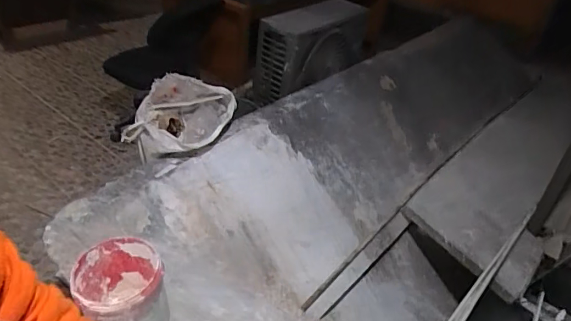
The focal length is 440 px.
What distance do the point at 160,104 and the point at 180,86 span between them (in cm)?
11.2

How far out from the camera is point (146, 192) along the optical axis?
4.406 ft

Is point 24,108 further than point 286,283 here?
Yes

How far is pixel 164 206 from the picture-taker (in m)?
1.370

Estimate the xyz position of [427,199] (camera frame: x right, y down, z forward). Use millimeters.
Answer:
(683, 189, 2115)

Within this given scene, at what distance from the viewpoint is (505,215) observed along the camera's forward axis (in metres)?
2.151

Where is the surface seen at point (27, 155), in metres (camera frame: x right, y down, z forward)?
(-1.245, -0.022, 2.117)

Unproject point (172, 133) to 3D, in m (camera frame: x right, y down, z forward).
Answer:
(-0.372, -0.087, 1.443)

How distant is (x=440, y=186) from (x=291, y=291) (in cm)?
100.4

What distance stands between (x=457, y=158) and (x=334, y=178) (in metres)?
0.864

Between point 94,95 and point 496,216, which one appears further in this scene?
point 94,95

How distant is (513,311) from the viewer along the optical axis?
7.926 feet

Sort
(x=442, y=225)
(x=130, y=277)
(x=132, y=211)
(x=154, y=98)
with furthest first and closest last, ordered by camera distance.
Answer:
1. (x=442, y=225)
2. (x=154, y=98)
3. (x=132, y=211)
4. (x=130, y=277)

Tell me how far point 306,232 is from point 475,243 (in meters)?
0.825

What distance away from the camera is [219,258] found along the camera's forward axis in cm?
144.4

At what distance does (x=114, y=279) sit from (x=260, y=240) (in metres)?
0.645

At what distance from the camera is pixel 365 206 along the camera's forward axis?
194.0 cm

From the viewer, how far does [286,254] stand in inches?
63.01

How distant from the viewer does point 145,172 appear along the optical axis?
55.88 inches

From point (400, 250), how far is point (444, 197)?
339mm

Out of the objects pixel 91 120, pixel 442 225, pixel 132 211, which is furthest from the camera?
pixel 91 120

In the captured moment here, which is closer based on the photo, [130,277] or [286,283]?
[130,277]

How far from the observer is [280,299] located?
1.544 m
